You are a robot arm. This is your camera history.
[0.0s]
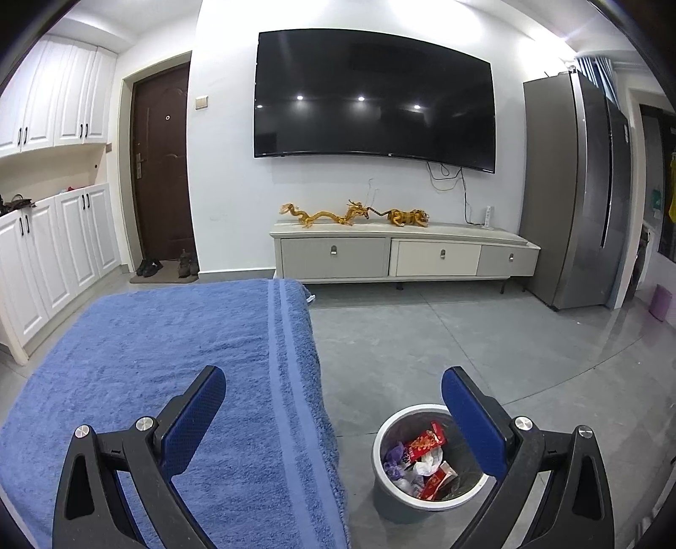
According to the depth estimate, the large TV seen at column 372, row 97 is 118 cm from the camera.
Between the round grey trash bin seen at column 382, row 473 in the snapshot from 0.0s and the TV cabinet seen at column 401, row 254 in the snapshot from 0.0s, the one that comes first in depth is the round grey trash bin.
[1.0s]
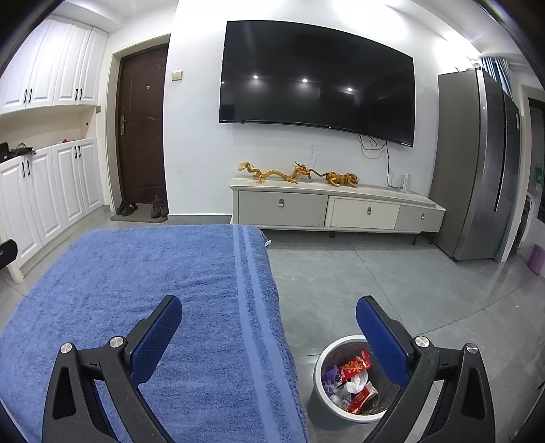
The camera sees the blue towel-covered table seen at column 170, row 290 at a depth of 33 cm.
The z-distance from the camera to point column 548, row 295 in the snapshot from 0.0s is 140 cm.
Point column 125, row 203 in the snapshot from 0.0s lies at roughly 176 cm from the camera.
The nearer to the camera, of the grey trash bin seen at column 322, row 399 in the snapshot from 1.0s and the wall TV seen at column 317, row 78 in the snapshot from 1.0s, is the grey trash bin.
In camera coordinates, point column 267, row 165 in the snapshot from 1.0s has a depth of 150 cm.
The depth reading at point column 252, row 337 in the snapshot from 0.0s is 40 cm.
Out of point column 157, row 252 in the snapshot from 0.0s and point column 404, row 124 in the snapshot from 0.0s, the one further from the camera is point column 157, row 252 in the snapshot from 0.0s.
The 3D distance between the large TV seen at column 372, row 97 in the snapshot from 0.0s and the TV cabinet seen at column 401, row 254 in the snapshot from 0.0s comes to 95 cm.
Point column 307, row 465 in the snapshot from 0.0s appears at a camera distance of 21 cm.
